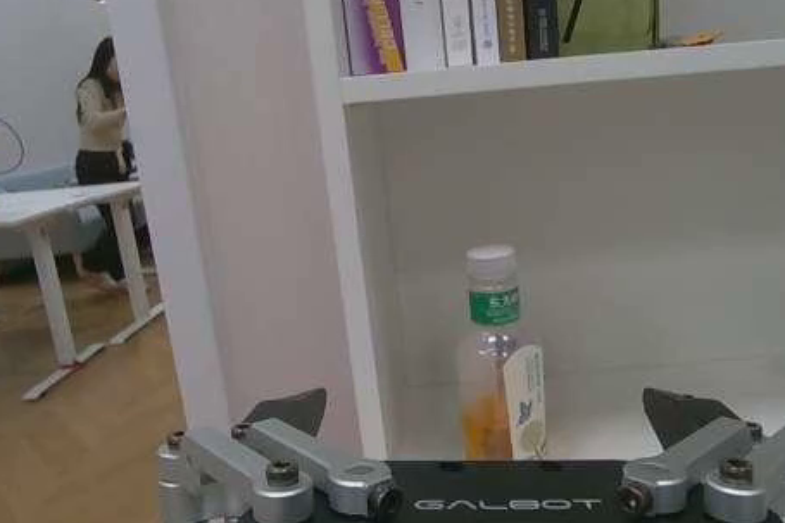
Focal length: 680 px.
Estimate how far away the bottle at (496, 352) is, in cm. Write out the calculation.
Real size ≈ 6.5 cm
Edges: (459, 354), (540, 351)
Apparent size = √((540 - 459)² + (354 - 351)²) = 81 px
Depth = focal length × real size / apparent size = 680 × 6.5 / 81 = 54.6 cm
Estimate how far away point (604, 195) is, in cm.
73.0
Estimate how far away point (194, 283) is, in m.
0.750
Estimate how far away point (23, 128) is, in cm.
479.9
